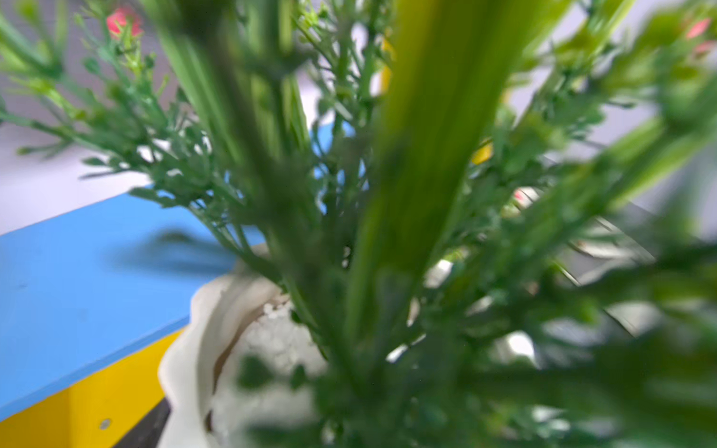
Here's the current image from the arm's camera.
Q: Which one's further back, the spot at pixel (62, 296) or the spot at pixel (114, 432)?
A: the spot at pixel (114, 432)
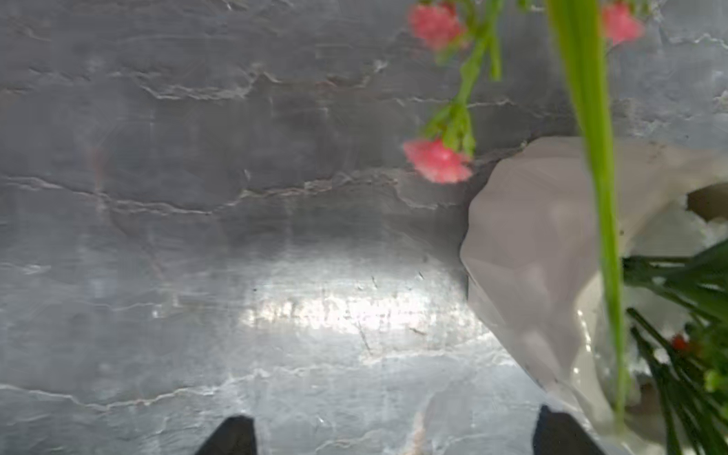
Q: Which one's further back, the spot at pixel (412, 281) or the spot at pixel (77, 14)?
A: the spot at pixel (412, 281)
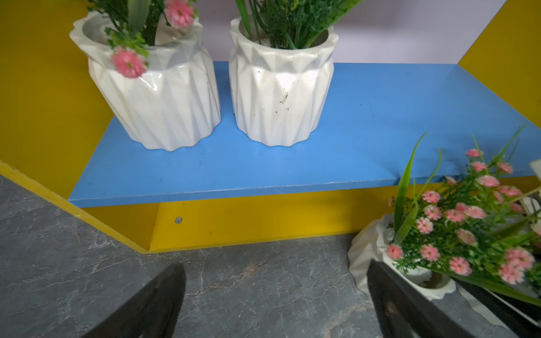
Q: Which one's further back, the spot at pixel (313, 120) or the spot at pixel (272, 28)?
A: the spot at pixel (313, 120)
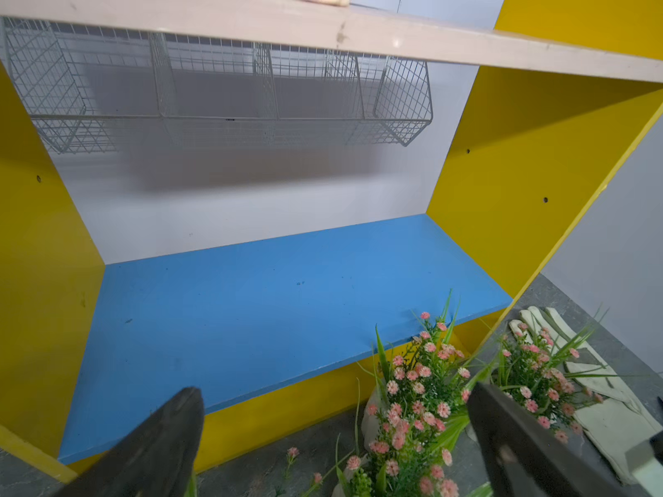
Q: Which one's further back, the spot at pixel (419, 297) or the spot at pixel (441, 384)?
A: the spot at pixel (419, 297)
